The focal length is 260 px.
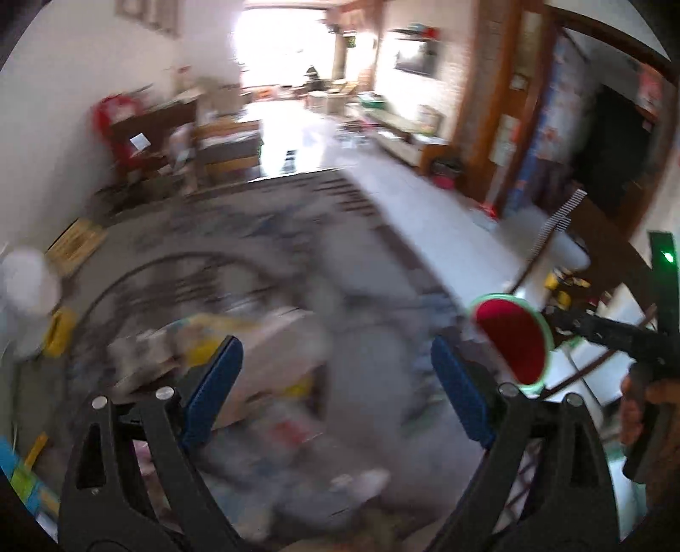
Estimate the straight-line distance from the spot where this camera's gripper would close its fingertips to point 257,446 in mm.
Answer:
166

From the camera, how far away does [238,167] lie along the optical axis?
202.9 cm

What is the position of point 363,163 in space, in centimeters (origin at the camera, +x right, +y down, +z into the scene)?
(28.1, -113.4, 271.3)

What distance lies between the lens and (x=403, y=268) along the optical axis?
1.495ft

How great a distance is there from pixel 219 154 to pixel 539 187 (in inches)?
132.66

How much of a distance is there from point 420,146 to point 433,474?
2.777m

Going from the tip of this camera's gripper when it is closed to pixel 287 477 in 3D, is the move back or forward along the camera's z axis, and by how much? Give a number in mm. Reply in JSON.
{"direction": "forward", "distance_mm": 46}

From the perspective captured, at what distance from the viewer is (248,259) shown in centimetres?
43.9

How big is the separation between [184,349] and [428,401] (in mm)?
301

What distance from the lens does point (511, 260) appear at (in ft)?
5.713

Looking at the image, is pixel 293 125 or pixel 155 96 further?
pixel 293 125

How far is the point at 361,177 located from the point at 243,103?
2106 mm

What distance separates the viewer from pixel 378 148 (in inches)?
122.27

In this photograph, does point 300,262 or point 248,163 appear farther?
point 248,163

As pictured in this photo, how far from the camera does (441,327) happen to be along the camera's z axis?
37.2 centimetres

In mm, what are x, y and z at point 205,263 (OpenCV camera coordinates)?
(-236, -6, 424)

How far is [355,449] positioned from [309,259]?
0.311 m

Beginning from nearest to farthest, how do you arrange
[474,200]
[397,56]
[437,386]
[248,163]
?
[437,386], [248,163], [474,200], [397,56]

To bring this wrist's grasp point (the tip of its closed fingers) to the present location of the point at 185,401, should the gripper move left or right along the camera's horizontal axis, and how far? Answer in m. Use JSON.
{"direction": "left", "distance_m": 0.051}

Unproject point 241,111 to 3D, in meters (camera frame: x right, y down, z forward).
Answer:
(-1.279, -2.053, 2.865)

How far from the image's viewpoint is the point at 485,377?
7.4 cm

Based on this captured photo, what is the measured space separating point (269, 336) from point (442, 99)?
310.6cm

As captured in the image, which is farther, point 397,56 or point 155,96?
point 397,56

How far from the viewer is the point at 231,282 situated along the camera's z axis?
39.9 centimetres

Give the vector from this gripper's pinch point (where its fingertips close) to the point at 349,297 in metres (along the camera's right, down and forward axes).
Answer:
(0.017, 0.013, 0.270)

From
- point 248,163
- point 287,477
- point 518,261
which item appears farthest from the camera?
point 248,163

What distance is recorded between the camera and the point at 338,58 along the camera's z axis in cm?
387.1
